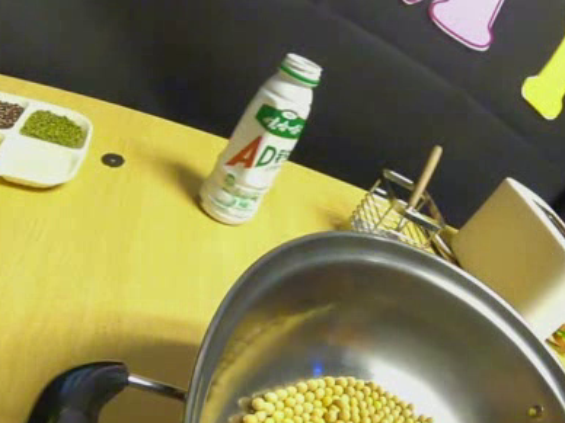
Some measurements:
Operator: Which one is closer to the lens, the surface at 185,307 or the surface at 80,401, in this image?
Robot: That would be the surface at 80,401.
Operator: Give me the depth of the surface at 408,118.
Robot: About 751 mm.
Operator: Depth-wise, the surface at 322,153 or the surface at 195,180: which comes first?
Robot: I'd say the surface at 195,180.
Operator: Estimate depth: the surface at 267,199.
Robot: Depth: 580 mm.
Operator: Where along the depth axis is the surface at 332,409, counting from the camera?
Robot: Looks like 238 mm.
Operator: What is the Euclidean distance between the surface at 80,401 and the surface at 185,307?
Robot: My estimate is 258 mm.
